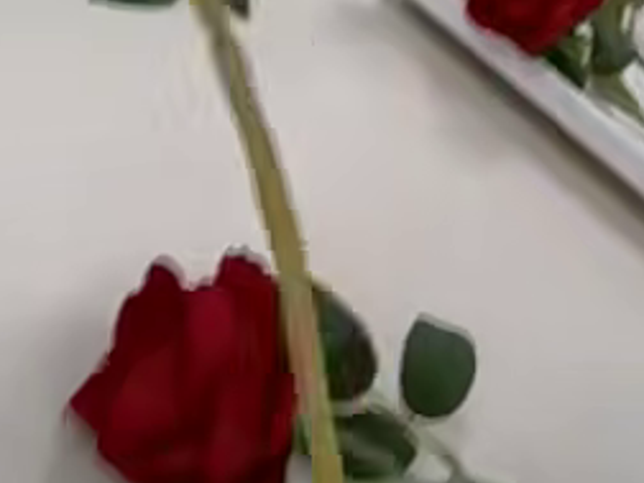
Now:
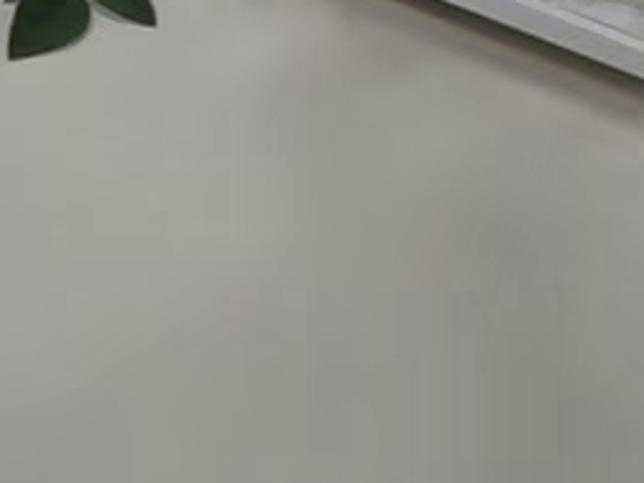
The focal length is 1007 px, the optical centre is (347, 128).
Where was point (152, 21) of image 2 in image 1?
[244, 14]
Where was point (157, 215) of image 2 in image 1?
[213, 228]
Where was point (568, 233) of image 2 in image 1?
[623, 395]
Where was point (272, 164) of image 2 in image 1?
[341, 213]
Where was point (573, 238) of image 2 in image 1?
[628, 402]
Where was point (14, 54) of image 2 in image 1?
out of view
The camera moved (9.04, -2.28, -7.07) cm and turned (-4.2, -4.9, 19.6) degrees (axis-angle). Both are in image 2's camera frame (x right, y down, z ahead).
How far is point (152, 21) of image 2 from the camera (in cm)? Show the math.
Same point in image 1: (244, 14)
Lens distortion: small
Without the rotation = (244, 14) rotated by (4.2, 4.9, -19.6) degrees = (283, -32)
Shift in x = 283 - 152 = 131 px
Pixels from centre = 283 - 347 = -64 px
Depth = (focal length · move right - pixels from centre · move ahead) / shift = (1007 · 9.04 - (-64) · (-7.07)) / 131 = (9103.28 - 452.48) / 131 = 8650.8 / 131 = 66.0 cm
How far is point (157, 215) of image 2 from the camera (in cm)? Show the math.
Same point in image 1: (213, 228)
Lens distortion: small
Without the rotation = (213, 228) rotated by (4.2, 4.9, -19.6) degrees = (327, 179)
Shift in x = 327 - 157 = 170 px
Pixels from centre = 327 - 347 = -20 px
Depth = (focal length · move right - pixels from centre · move ahead) / shift = (1007 · 9.04 - (-20) · (-7.07)) / 170 = (9103.28 - 141.4) / 170 = 8961.88 / 170 = 52.7 cm
